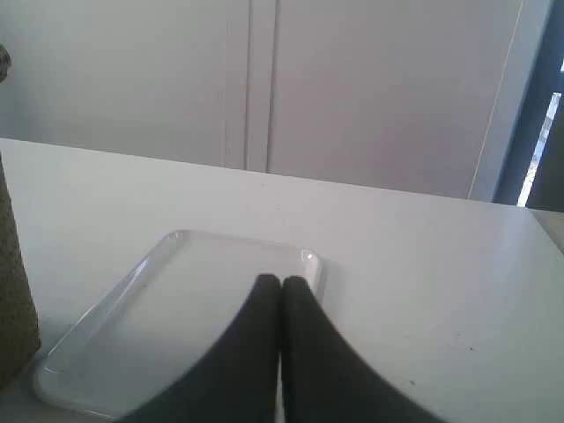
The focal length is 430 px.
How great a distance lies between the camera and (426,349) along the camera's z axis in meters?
0.396

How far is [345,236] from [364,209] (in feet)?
0.310

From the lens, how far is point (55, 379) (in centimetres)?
34.2

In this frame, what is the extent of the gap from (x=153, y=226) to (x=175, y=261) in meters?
0.094

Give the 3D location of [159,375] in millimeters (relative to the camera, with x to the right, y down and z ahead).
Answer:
(-97, 146, 350)

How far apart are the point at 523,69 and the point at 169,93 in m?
0.743

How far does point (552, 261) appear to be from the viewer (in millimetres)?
548

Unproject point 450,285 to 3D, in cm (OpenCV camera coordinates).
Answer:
(19.0, 10.3, 48.9)

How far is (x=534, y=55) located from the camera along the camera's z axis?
84.6 cm

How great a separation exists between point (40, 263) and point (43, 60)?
72.3 centimetres

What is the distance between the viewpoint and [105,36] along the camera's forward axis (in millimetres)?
974

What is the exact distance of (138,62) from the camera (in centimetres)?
98.3

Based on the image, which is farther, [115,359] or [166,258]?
[166,258]

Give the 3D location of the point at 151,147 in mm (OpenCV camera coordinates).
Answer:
(-315, -111, 1055)

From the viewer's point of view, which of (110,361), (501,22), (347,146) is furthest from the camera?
(347,146)

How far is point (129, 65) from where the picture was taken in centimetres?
99.1

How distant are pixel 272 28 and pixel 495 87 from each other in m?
0.466

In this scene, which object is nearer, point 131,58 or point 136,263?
point 136,263

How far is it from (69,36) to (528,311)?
40.31 inches

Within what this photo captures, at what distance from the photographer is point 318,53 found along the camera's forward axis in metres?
0.907

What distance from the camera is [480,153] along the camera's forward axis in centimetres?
93.0

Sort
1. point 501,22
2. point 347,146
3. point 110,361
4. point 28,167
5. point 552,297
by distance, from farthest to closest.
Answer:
point 347,146
point 501,22
point 28,167
point 552,297
point 110,361

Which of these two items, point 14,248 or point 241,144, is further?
point 241,144
